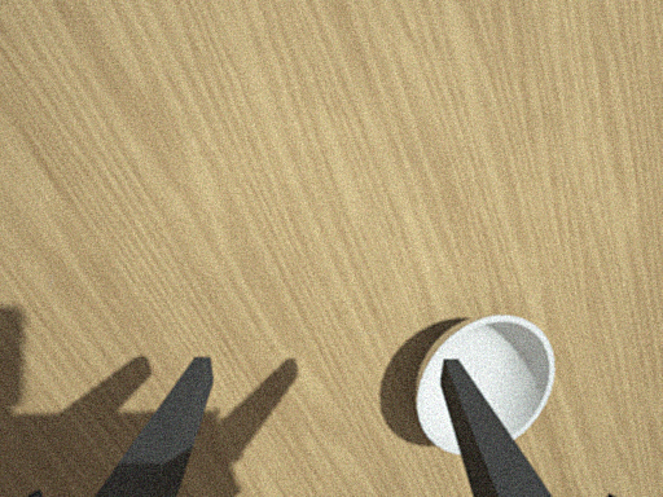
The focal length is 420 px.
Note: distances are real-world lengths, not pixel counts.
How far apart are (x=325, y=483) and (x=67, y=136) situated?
0.699ft

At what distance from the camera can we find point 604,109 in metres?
0.22

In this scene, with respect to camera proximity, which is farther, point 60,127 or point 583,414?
point 583,414

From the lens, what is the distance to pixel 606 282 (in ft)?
0.82

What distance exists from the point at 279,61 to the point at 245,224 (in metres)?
0.07

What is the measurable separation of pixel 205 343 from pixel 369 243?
0.300 feet

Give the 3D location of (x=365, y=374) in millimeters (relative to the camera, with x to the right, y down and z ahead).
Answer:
(18, 67, 223)

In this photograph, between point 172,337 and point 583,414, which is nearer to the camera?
point 172,337

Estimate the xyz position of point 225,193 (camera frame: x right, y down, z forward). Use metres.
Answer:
(-0.046, -0.024, 0.183)

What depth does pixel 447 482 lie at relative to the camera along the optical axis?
0.26 m

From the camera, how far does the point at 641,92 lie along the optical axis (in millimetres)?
224

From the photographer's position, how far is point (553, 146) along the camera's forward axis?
0.717 ft

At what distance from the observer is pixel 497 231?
22.2 centimetres

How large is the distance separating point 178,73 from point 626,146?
232 mm

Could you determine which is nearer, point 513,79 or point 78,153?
point 78,153

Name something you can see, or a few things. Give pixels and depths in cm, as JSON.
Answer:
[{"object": "bowl", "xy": [495, 366], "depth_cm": 23.9}]

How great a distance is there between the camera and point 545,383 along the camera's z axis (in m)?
0.23

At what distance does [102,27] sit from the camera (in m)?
0.16
